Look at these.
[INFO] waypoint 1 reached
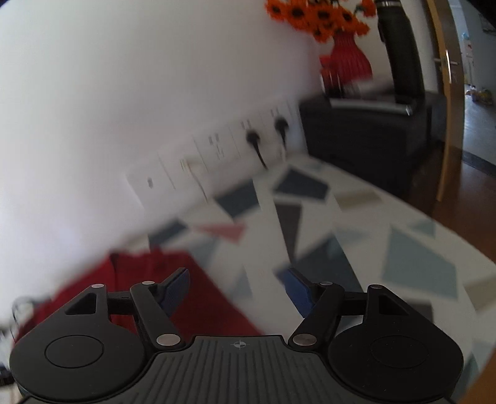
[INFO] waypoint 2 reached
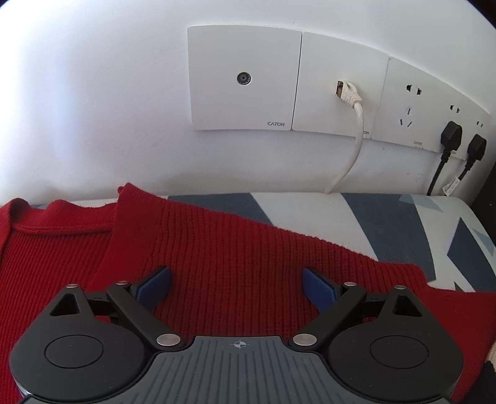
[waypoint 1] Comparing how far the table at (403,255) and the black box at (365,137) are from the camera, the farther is the black box.
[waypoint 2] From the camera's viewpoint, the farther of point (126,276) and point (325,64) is point (325,64).
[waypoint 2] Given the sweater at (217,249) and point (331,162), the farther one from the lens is point (331,162).
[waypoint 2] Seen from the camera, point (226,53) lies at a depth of 5.7 in.
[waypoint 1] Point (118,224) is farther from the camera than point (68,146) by 4.6 in.
